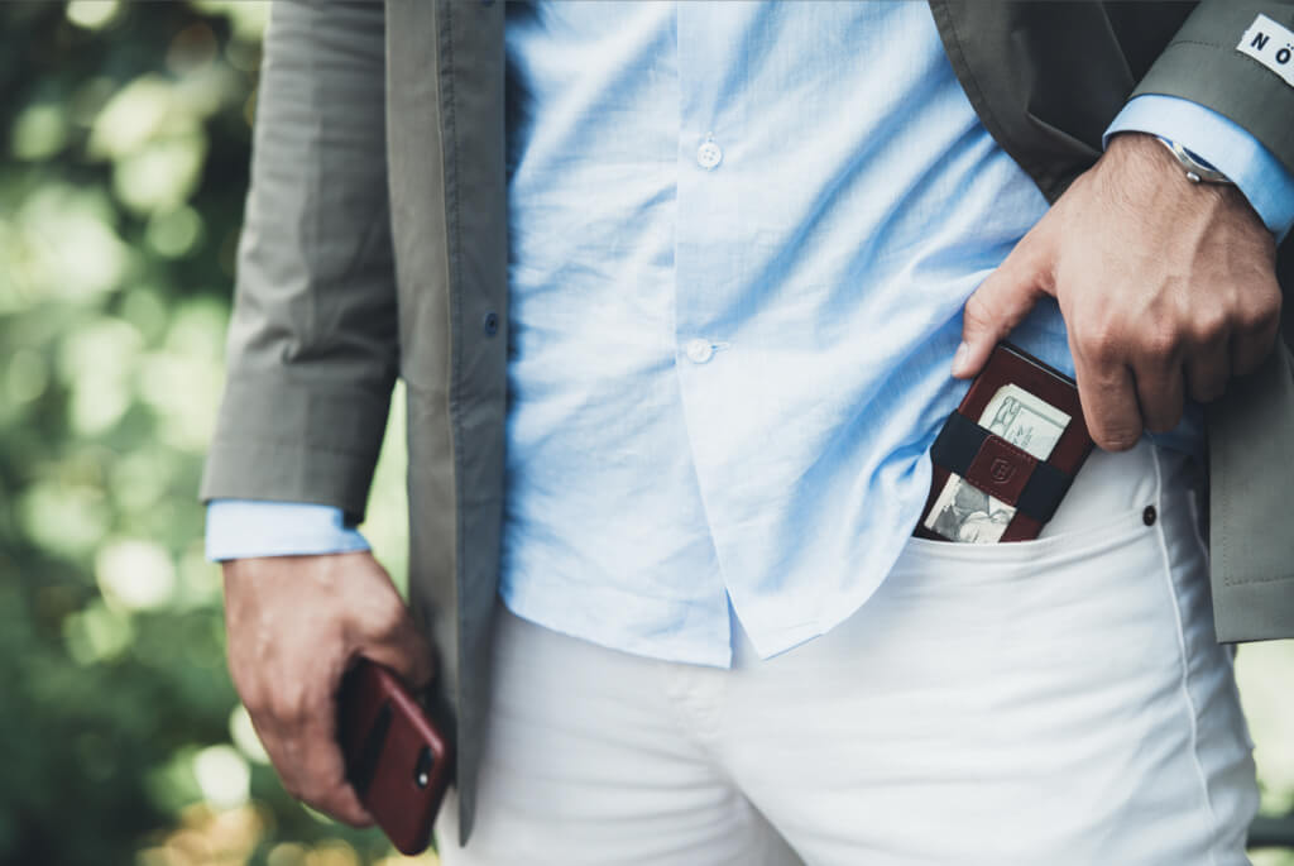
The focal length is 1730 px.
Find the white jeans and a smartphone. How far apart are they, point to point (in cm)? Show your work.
White jeans: at (904, 714), depth ≈ 80.2 cm
Smartphone: at (392, 754), depth ≈ 92.1 cm
Difference across the image ≈ 25.8 cm
Depth difference = 92.1 - 80.2 = 11.9 cm
Total distance = √(difference across the image² + depth difference²) = √(25.8² + 11.9²) = 28.4 cm
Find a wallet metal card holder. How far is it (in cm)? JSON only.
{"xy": [1005, 451], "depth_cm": 78.5}
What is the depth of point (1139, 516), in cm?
78.7
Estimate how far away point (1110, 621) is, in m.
0.78
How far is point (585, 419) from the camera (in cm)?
86.1
